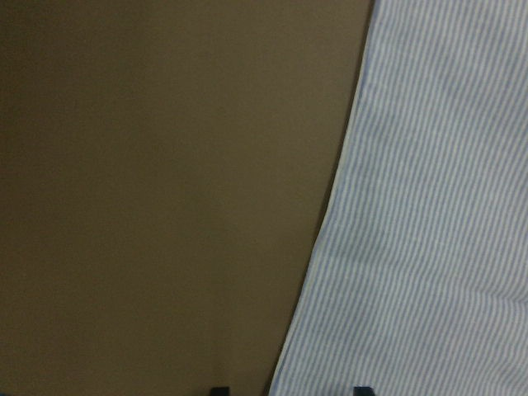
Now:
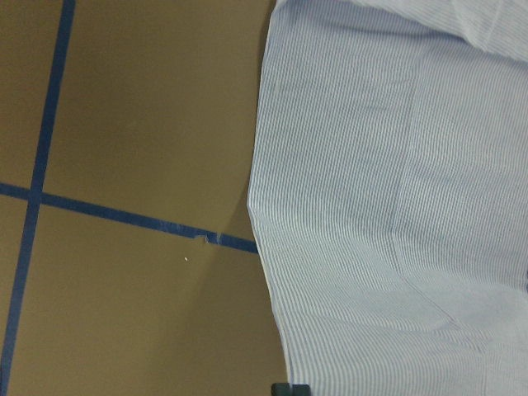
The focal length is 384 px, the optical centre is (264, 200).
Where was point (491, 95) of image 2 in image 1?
out of view
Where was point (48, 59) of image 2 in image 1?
out of view
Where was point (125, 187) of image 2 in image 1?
out of view
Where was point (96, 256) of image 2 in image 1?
out of view
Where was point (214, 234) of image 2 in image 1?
out of view
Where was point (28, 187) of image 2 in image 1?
out of view
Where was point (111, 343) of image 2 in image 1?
out of view
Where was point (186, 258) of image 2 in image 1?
out of view
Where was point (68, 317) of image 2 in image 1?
out of view
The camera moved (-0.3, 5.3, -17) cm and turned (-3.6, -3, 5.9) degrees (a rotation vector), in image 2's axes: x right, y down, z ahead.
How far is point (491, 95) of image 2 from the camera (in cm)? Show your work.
Same point in image 1: out of view, so can't triangulate
Depth by eye ≈ 31.9 cm
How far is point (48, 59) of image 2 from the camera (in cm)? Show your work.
Same point in image 1: out of view, so can't triangulate
Depth by eye ≈ 30.6 cm
